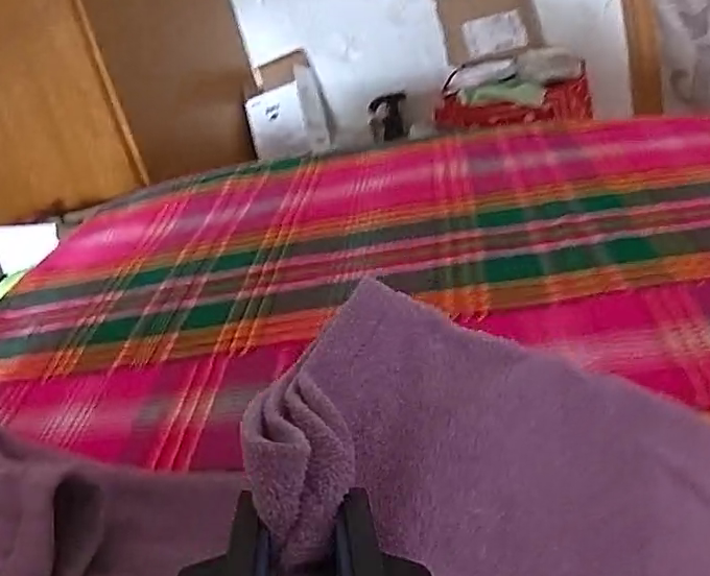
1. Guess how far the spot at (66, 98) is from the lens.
Close to 1187mm.
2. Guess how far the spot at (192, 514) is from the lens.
Close to 257mm.
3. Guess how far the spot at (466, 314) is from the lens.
Close to 372mm.
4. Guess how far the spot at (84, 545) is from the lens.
Close to 235mm.
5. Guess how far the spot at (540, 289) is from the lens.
Close to 379mm.
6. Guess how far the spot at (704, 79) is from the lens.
Close to 1549mm.
